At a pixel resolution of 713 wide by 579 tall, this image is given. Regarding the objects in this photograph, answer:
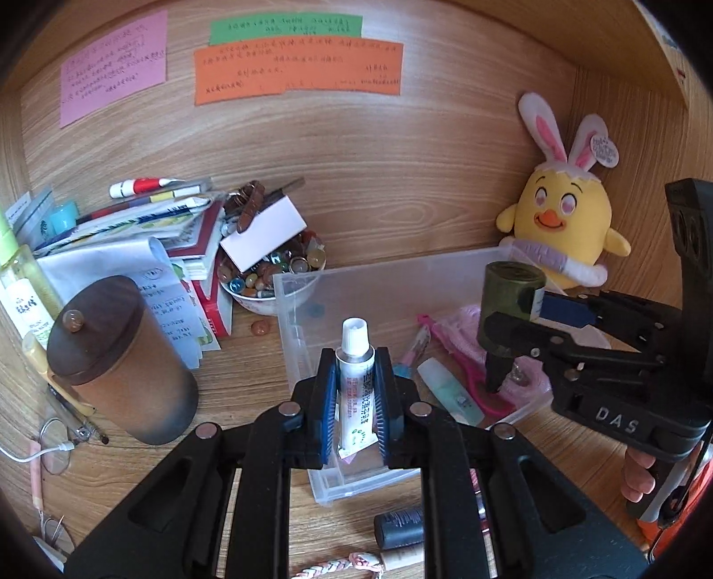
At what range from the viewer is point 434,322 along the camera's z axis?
263mm

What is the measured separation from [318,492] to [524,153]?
458mm

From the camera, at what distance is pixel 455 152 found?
0.30 m

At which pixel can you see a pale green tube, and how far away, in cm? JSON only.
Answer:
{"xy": [450, 388], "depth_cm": 20.5}

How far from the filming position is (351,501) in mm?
149

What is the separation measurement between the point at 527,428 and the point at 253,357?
0.858 ft

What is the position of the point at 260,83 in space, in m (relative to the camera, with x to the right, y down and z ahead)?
(-0.092, -0.195, 0.195)

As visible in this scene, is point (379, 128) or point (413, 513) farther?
point (379, 128)

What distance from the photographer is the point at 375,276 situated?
235 millimetres

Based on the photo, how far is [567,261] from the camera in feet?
0.83

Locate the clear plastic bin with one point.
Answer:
(383, 276)

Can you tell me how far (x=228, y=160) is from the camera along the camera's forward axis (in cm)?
23.6

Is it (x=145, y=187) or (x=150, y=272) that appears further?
(x=145, y=187)

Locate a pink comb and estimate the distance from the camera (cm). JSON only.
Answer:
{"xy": [468, 370], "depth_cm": 22.4}

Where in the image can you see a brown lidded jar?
(120,356)

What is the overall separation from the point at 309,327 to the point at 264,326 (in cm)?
4.8

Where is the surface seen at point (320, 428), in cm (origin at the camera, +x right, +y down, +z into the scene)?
(-1.0, 3.9, 7.0)

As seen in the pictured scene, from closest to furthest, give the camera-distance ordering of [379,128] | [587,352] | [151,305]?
[587,352] < [151,305] < [379,128]

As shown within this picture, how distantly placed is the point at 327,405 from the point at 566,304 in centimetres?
15.9

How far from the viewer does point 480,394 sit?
0.21m

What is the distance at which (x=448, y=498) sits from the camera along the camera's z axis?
0.04 metres

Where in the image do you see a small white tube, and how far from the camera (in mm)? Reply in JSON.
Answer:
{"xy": [355, 383], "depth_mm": 106}
